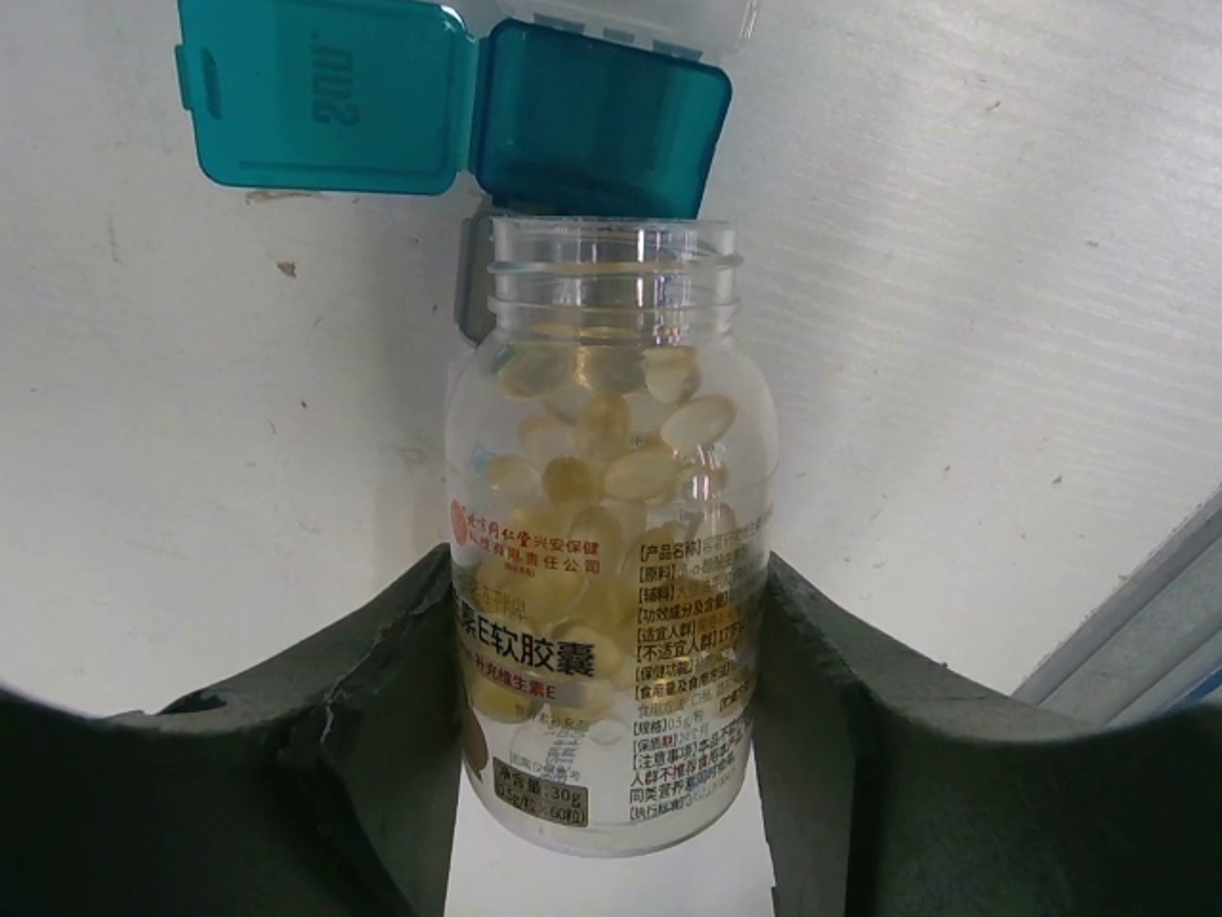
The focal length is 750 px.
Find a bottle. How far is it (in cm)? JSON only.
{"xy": [613, 425], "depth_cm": 9.3}
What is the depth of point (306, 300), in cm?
16.4
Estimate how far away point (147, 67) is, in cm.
13.5
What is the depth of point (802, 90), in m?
0.134
